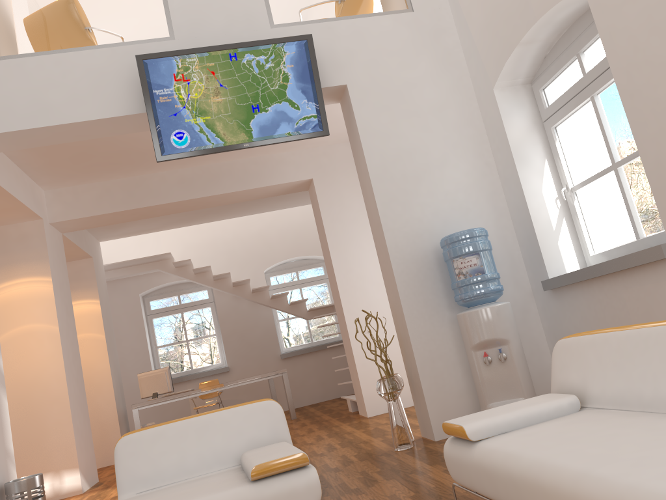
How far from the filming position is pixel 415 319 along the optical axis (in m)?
4.58

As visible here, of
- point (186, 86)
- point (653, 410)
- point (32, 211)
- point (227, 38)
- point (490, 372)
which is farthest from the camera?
point (32, 211)

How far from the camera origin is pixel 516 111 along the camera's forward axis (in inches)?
187

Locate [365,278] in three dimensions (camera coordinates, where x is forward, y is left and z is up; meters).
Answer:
(7.12, -0.41, -0.35)

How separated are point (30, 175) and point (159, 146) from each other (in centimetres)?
263

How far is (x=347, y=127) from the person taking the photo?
516 cm

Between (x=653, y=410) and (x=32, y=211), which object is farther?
(x=32, y=211)

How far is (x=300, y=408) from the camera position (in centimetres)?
1026

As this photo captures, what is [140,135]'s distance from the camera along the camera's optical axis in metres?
5.89

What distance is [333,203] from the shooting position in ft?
23.8

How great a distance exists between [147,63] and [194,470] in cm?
302

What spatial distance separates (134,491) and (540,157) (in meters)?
3.79

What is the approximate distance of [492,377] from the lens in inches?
165

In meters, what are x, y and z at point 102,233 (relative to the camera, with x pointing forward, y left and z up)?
(8.93, 3.57, 0.26)

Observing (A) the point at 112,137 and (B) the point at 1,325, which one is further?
(B) the point at 1,325

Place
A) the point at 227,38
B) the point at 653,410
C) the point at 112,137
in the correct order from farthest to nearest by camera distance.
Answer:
the point at 112,137, the point at 227,38, the point at 653,410

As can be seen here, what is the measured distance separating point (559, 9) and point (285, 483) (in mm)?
3440

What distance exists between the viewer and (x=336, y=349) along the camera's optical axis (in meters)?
10.8

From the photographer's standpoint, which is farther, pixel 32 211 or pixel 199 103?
pixel 32 211

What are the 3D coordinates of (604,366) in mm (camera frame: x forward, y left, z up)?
(2359, -1110, -475)

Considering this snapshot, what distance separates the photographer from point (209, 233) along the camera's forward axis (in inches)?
430

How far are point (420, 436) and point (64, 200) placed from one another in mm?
4842

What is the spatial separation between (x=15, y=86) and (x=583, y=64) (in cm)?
428
